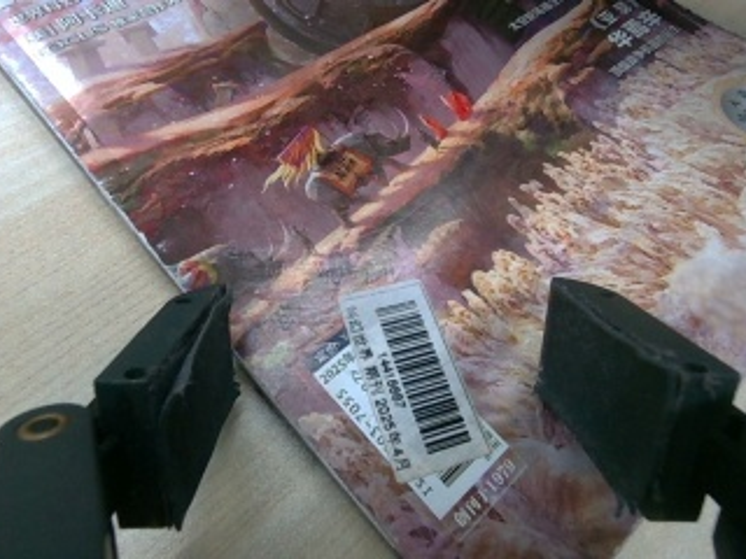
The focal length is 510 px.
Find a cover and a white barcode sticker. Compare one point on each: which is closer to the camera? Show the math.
Cover: at (472, 147), depth ~ 14.2 cm
White barcode sticker: at (413, 385), depth ~ 10.9 cm
Depths: 10.9 < 14.2
Answer: white barcode sticker
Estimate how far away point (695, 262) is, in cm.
13.0
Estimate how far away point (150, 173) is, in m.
0.128
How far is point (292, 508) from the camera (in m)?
0.096
